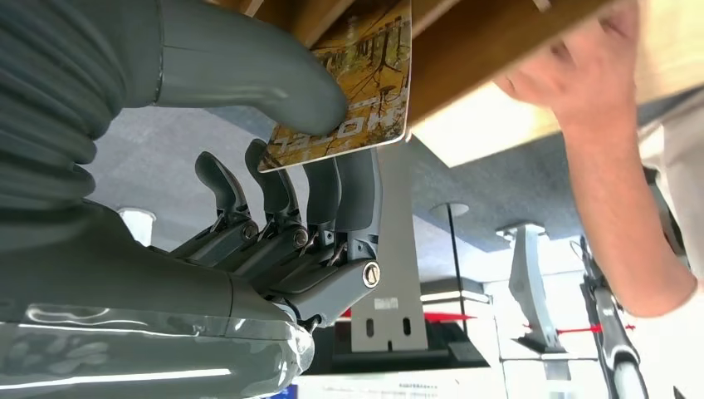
Q: How far away does point (387,289) sit from the point where this was shot?
A) 148.1 cm
B) 91.2 cm
A: B) 91.2 cm
